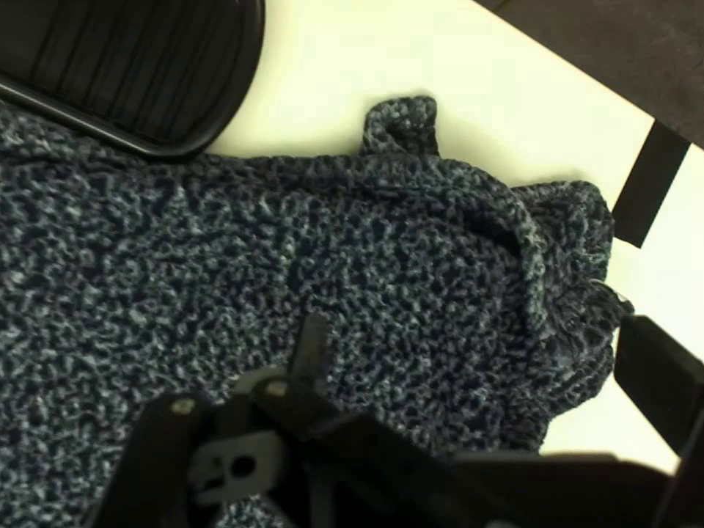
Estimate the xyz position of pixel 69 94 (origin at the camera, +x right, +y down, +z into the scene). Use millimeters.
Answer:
(-195, -117, 378)

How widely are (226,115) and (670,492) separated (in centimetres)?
36.8

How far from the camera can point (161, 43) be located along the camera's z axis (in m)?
0.384

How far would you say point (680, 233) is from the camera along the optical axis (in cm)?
51.9

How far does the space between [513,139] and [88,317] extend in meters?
0.366

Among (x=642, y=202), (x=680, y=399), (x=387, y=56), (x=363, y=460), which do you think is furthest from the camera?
(x=642, y=202)

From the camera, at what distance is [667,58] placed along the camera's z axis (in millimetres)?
1464

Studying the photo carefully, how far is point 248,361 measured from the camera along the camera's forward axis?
386 mm

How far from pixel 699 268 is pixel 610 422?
0.599 ft

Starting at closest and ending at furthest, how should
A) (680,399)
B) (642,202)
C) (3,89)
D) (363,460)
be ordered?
(363,460) < (680,399) < (3,89) < (642,202)

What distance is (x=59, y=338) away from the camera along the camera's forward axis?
0.370 m

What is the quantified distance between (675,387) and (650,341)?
14 mm

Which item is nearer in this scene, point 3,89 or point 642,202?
point 3,89

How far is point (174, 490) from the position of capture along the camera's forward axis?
0.282ft

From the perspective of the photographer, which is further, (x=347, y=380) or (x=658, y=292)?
(x=658, y=292)

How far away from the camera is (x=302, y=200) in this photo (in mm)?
373

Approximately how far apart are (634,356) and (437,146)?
1.078 ft

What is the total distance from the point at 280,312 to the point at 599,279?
287mm

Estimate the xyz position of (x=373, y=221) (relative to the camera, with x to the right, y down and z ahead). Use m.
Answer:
(0.015, -0.030, 0.377)

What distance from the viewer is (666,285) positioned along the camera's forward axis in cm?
53.0

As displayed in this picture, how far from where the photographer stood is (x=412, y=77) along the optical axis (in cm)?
43.7

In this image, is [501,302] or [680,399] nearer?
[680,399]

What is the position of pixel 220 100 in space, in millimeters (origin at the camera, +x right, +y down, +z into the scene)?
(-94, -117, 386)
